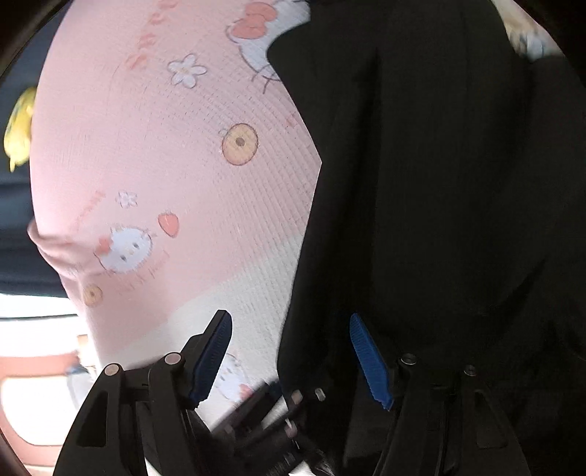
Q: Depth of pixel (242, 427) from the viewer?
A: It's roughly 0.085 m from the lens.
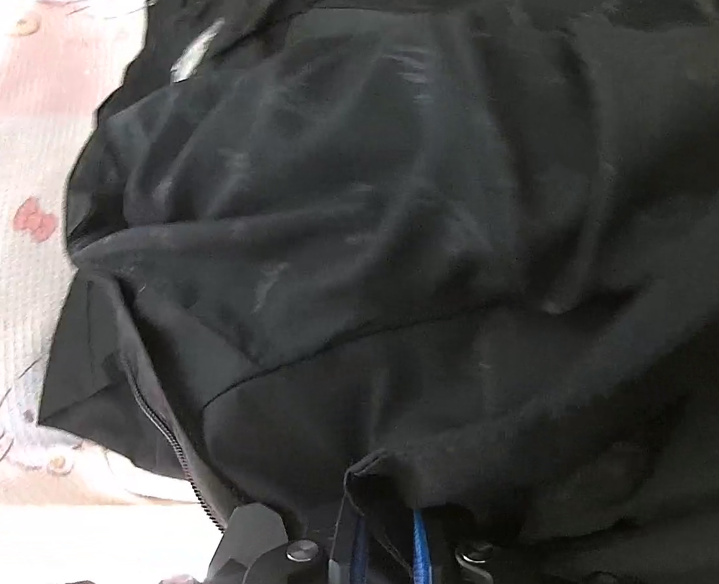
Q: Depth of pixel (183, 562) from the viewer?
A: It's roughly 0.218 m from the lens.
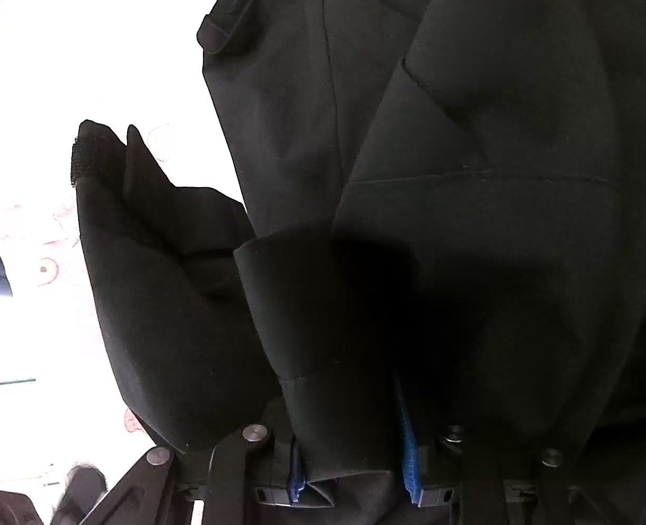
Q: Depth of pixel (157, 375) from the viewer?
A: It's roughly 0.121 m from the lens.
